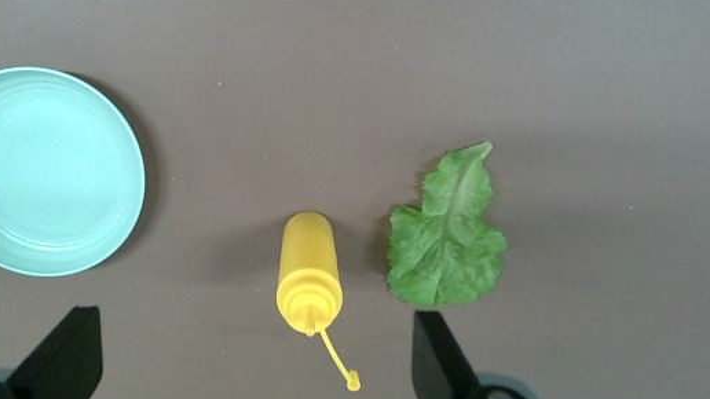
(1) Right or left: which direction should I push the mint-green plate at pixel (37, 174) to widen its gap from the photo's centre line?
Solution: Left
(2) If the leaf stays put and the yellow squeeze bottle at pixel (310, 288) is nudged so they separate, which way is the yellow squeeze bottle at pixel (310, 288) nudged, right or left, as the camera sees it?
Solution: Left
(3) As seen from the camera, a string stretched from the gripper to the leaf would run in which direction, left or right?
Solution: Right
